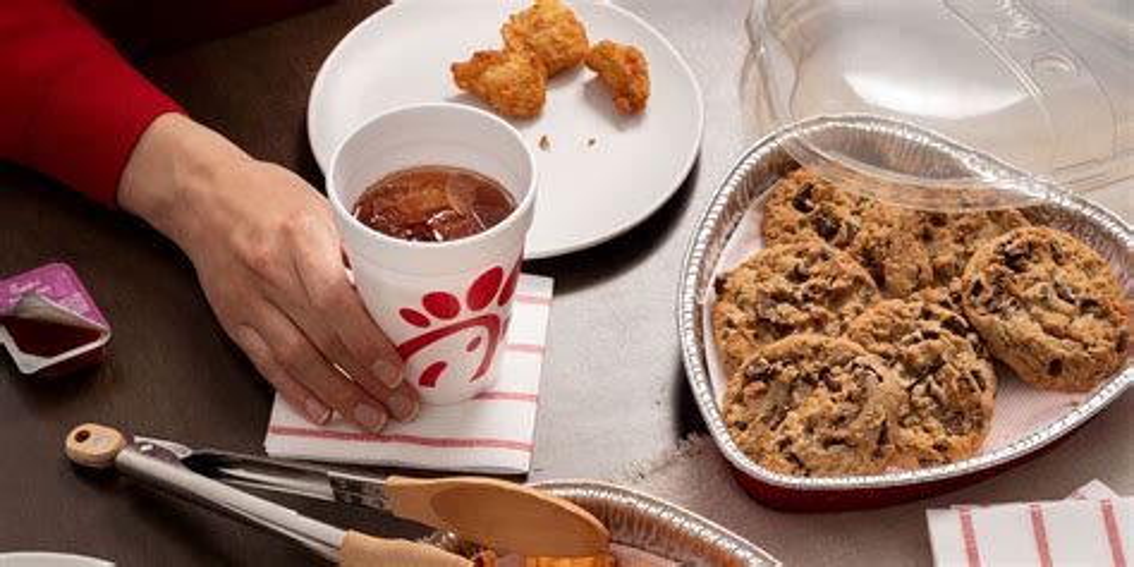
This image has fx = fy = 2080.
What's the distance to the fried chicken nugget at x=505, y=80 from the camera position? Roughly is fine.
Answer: That's 103 cm.
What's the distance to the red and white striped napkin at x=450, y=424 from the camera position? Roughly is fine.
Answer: That's 91 cm.
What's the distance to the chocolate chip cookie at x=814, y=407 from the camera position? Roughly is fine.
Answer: That's 88 cm.
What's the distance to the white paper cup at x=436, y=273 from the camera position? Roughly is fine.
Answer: That's 83 cm.
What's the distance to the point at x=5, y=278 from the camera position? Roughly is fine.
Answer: That's 96 cm.
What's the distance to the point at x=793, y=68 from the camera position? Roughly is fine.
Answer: That's 98 cm.
